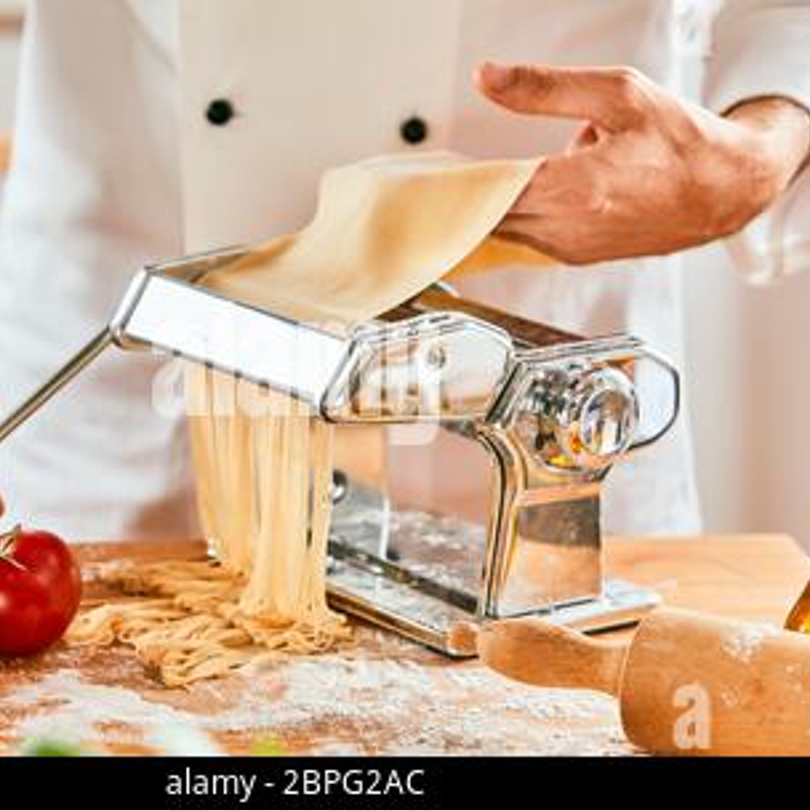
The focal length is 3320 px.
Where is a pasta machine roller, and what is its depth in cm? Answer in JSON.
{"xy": [454, 393], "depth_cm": 139.1}
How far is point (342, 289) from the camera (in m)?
1.420
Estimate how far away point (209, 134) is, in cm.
156.6
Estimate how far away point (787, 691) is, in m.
1.260
